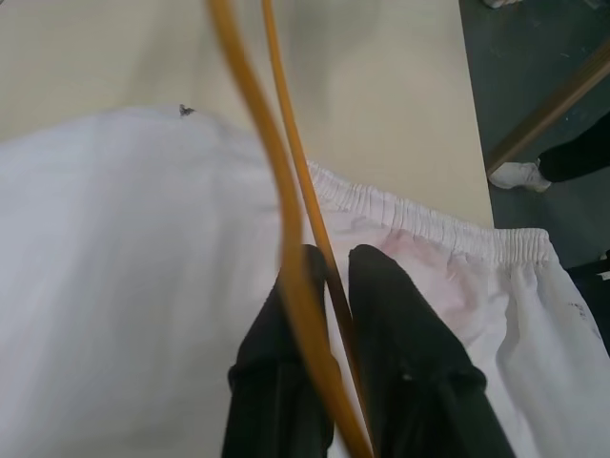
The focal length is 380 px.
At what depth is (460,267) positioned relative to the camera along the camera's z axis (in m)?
0.217

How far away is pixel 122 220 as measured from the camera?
7.18 inches

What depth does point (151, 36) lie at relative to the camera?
0.284 m

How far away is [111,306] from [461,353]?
158mm

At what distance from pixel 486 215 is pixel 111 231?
23.5 centimetres

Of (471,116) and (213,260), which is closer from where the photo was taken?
(213,260)

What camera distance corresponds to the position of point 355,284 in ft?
0.274

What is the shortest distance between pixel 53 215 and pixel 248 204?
0.305 ft

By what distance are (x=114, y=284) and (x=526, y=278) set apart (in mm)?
220

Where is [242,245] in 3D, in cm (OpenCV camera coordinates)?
(-3.2, 0.8, 19.3)

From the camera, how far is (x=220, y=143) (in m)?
0.204

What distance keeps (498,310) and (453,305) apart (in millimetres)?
26

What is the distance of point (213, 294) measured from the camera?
18.4 centimetres

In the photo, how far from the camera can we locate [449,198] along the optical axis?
0.261 m

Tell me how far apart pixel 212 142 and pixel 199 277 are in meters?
0.073

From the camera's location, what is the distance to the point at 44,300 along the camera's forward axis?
166 mm

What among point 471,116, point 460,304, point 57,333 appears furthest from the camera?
point 471,116

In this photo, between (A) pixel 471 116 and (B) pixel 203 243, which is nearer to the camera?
(B) pixel 203 243

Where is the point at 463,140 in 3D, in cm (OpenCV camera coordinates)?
(12.7, -7.1, 29.8)

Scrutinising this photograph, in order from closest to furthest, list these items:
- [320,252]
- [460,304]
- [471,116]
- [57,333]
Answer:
[320,252] → [57,333] → [460,304] → [471,116]

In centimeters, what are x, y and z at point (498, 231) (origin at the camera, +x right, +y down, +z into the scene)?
(12.1, 0.1, 23.2)

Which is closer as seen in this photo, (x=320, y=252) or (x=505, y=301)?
(x=320, y=252)

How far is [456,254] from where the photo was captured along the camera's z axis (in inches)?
8.77
